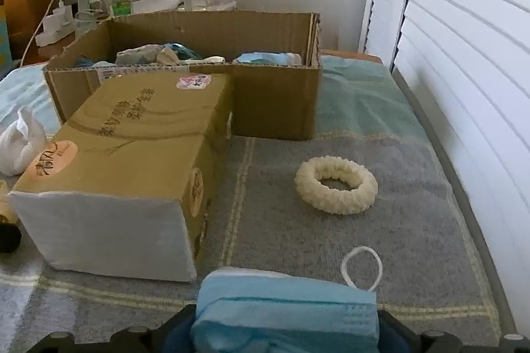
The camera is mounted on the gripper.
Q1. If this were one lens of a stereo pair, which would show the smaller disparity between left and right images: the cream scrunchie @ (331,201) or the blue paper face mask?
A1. The cream scrunchie.

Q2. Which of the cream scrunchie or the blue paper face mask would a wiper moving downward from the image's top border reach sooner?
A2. The cream scrunchie.

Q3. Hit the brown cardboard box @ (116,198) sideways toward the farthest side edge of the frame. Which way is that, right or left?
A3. Right.

